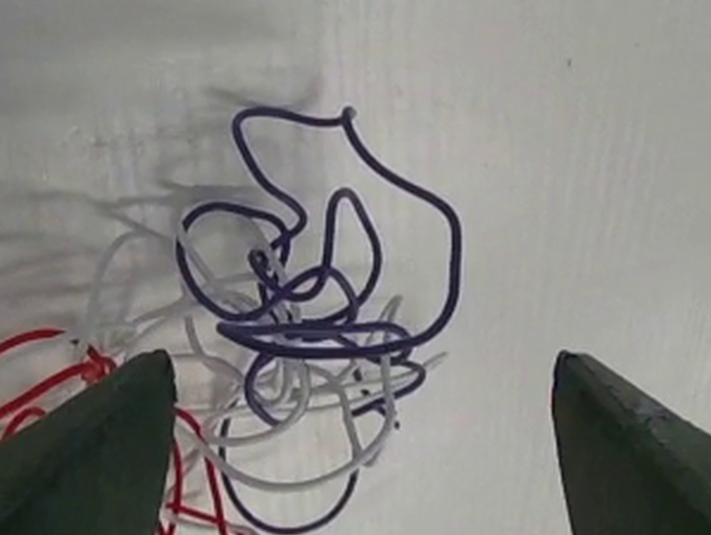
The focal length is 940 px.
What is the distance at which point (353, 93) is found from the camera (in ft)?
0.69

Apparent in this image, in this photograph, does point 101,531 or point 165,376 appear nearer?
point 101,531

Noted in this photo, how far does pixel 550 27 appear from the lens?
218mm

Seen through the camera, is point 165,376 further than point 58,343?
No

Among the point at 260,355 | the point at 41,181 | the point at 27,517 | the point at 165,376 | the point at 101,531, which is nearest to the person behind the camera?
the point at 27,517

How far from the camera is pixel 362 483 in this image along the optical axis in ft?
0.88

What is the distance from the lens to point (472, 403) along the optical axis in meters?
0.27

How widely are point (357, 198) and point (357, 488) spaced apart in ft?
0.30

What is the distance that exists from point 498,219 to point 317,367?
6.0cm

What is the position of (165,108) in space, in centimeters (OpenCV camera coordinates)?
(-4.0, -3.3, 19.7)

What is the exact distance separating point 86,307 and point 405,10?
9.8 cm

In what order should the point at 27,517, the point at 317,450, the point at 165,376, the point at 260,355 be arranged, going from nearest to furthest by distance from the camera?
the point at 27,517 → the point at 165,376 → the point at 260,355 → the point at 317,450

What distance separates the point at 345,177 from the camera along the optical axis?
0.22 meters

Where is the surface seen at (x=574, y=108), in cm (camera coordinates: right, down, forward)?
(5.4, -4.0, 23.1)

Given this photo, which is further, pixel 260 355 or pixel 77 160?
pixel 260 355

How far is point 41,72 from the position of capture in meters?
0.18

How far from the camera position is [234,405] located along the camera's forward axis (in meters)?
0.24

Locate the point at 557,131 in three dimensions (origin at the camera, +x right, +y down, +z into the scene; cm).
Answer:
(5.1, -3.4, 23.3)

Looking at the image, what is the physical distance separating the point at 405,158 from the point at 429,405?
0.08m

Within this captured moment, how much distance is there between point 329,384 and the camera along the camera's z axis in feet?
0.80

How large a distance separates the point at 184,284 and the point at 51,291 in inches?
1.17

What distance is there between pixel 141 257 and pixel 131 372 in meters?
0.08

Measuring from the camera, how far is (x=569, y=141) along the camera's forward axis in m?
0.24
